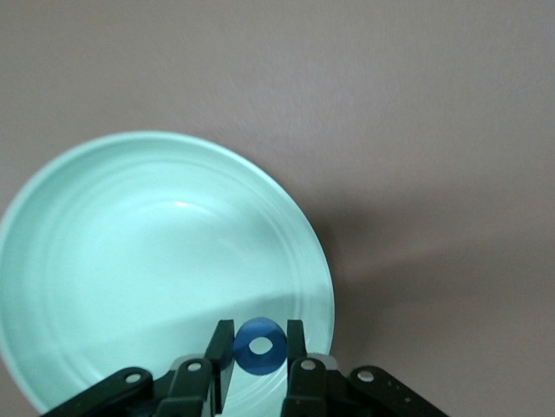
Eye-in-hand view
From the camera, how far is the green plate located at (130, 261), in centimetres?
Approximately 20.9 centimeters

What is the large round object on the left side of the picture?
It is a light green plate.

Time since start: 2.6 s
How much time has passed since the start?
2.6 seconds have passed since the start.

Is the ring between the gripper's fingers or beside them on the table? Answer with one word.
Between

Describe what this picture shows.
A black gripper holds a small blue ring over the edge of a light green plate on a plain grey-brown surface.

